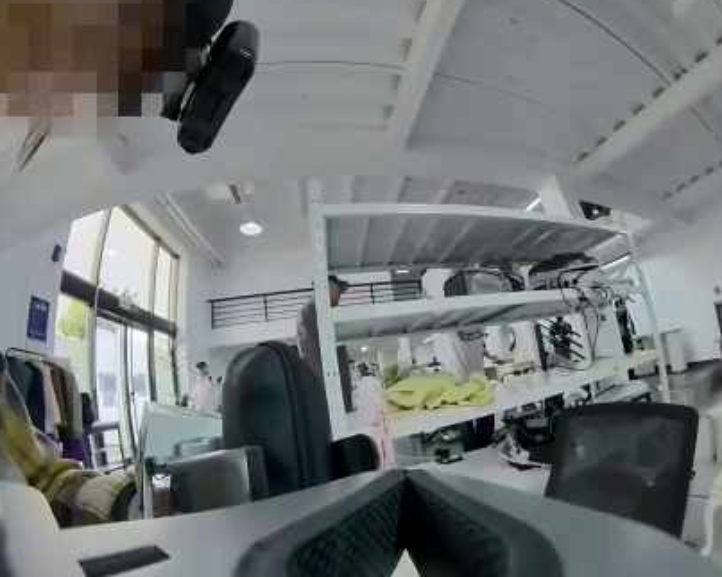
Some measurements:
> From the camera, how far is the surface at (627,235), in feet? Answer in JSON.
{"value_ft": 4.5}
> From the camera, how far is the surface at (326,328), in feet? Answer in JSON.
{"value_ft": 3.0}
> In this picture, how far from the camera is the surface at (541,172), in feet? Answer in JSON.
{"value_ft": 7.6}
> Please tell me the depth of the surface at (375,312) as seen from the camera. [feet] Answer in JSON.
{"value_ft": 3.2}
> How much farther off is the surface at (472,162) than the surface at (387,310), in feet? Answer in JSON.
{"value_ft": 4.2}
> The surface at (434,151) — depth, in feet? Answer in JSON.
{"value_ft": 7.3}
> Length of the straight line joining the surface at (472,162) and the surface at (627,235), in feet? Answer in JSON.
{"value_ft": 4.7}
